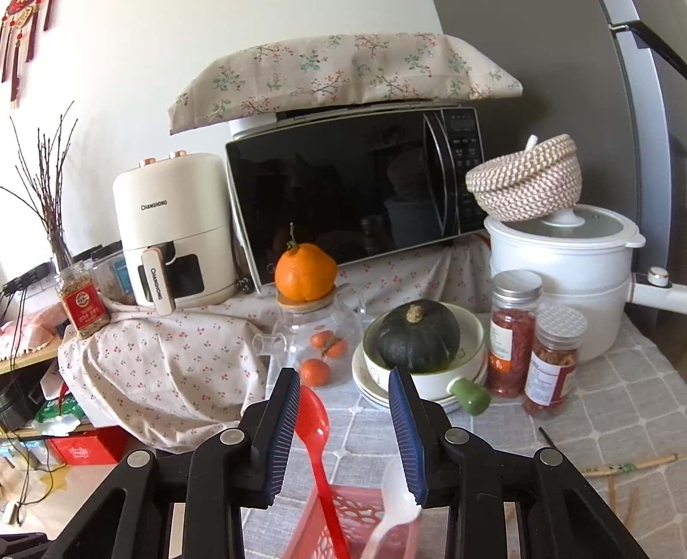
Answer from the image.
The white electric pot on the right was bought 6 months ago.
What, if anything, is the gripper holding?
Nothing

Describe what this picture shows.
A two-fingered black gripper reaches toward a cloth-covered table with a microwave, an air fryer, a dark green squash in a bowl, an orange fruit on a glass jug, jars, a white pot, and red and white spoons in a pink basket.

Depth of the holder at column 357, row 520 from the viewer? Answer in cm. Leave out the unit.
18

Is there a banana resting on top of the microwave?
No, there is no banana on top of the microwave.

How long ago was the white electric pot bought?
The white electric pot was bought 6 months ago.

